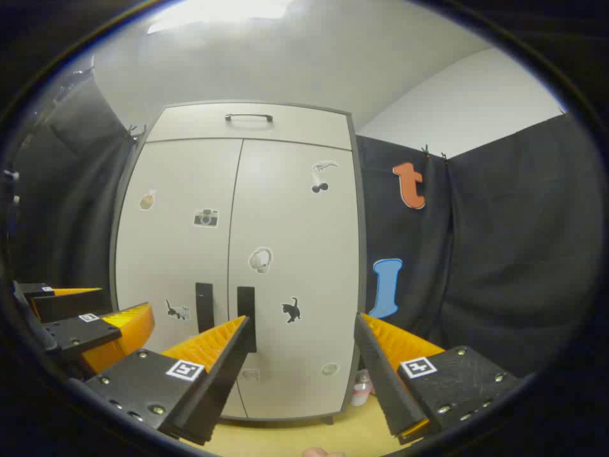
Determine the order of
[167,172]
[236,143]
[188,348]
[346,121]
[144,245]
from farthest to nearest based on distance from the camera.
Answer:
[346,121], [236,143], [167,172], [144,245], [188,348]

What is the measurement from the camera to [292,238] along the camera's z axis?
38.6 cm

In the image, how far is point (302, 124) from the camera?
462mm

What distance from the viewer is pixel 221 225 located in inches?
14.22

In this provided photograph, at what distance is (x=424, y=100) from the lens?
4.736ft

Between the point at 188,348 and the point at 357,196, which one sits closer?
the point at 188,348

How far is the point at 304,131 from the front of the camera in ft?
1.50

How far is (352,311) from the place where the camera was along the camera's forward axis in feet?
1.25

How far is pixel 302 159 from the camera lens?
0.43 m

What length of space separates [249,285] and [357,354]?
11.86 inches

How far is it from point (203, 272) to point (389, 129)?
2450 millimetres

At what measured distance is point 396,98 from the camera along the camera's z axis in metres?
1.84

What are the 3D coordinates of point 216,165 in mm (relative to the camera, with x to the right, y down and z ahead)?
(-187, -153, 383)

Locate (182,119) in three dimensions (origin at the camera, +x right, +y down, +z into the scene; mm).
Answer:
(-317, -327, 386)

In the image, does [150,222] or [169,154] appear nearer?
[150,222]

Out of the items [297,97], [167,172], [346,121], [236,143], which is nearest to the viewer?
[167,172]

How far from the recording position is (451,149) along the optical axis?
116.8 cm

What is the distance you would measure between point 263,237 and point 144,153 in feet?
1.25

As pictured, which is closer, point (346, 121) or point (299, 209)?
point (299, 209)

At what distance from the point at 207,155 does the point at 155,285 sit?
1.070 feet

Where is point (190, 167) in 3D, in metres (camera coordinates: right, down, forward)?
(-0.242, -0.150, 0.368)

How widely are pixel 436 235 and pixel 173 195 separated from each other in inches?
44.63

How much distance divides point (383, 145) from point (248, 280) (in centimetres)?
101.8
